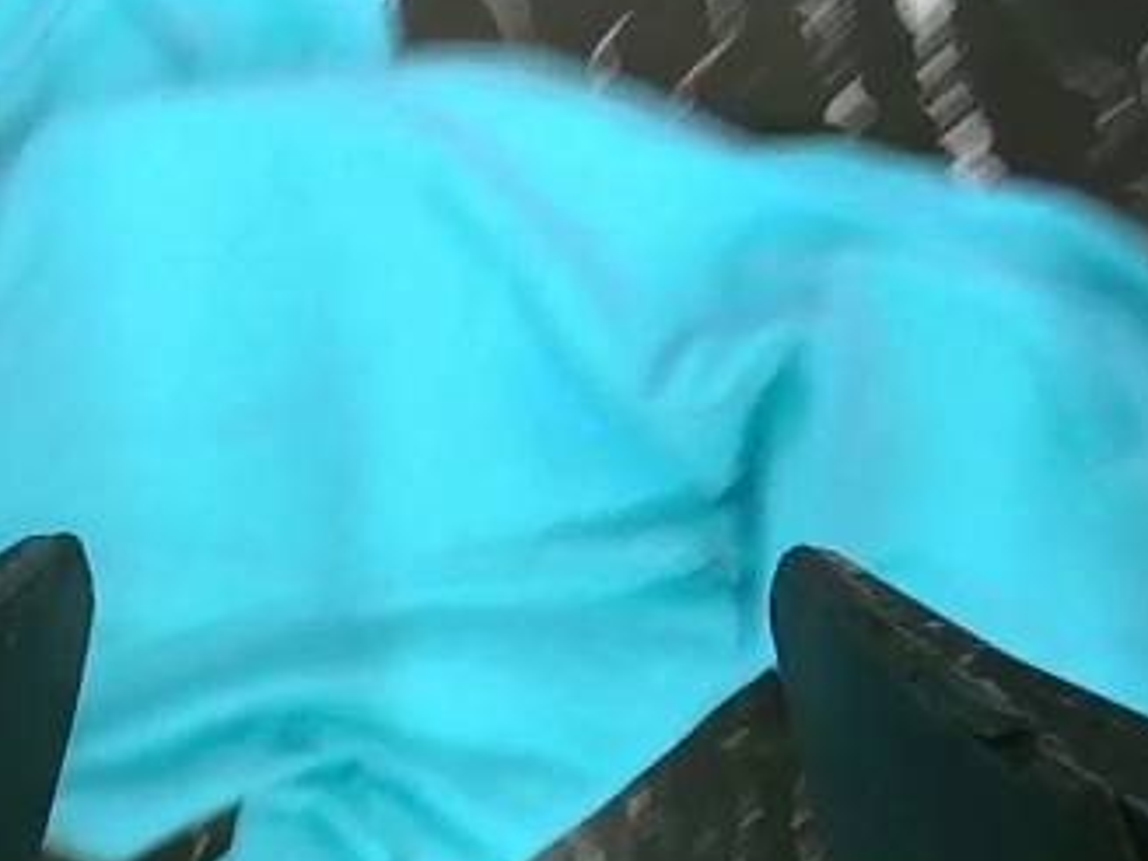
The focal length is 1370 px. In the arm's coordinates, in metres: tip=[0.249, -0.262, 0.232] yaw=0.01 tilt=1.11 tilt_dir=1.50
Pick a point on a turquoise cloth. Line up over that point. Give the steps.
Turquoise cloth: at (435, 383)
Going straight down, the gripper lands at: (293, 676)
Error right in the image ≈ 0.034 m
Error up in the image ≈ 0.077 m
Image right, in the arm's axes = (cos(yaw), sin(yaw)) = (cos(0.01), sin(0.01)) = (1.000, 0.010)
Image up, in the arm's axes = (-sin(yaw), cos(yaw)) = (-0.010, 1.000)
Move = error right × image right + error up × image up = 0.034 × (1.000, 0.010) + 0.077 × (-0.010, 1.000) = (0.033, 0.077) m
Target = tip + move = (0.249, -0.262) + (0.033, 0.077) = (0.282, -0.185) m
Length of the move = √(0.033² + 0.077²) = 0.084 m
Lined up already (within 0.02 m)? 0.084 ≥ 0.02, so no
